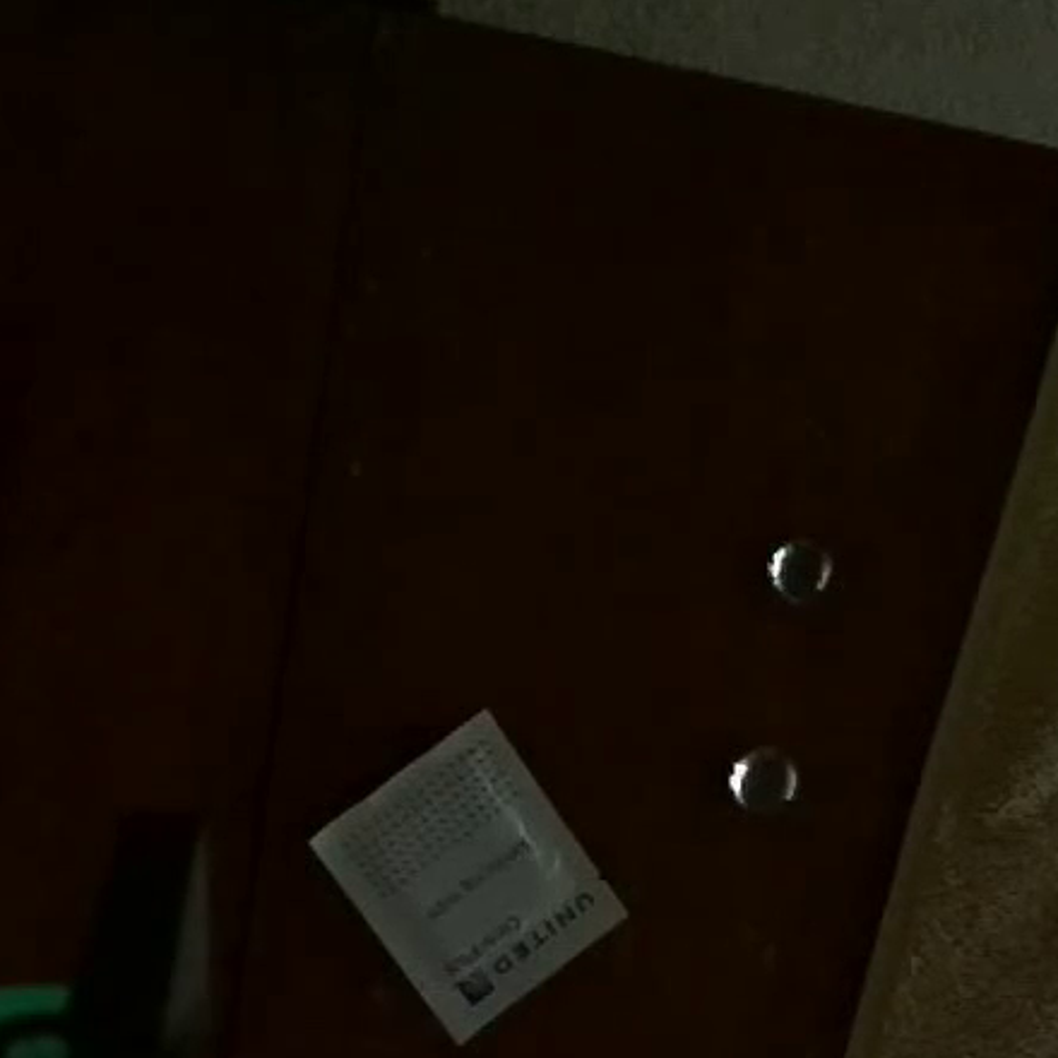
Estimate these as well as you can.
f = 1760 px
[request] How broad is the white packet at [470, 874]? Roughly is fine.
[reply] Roughly 6 cm.
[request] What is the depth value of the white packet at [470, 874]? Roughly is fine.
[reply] Estimated at 51 cm.
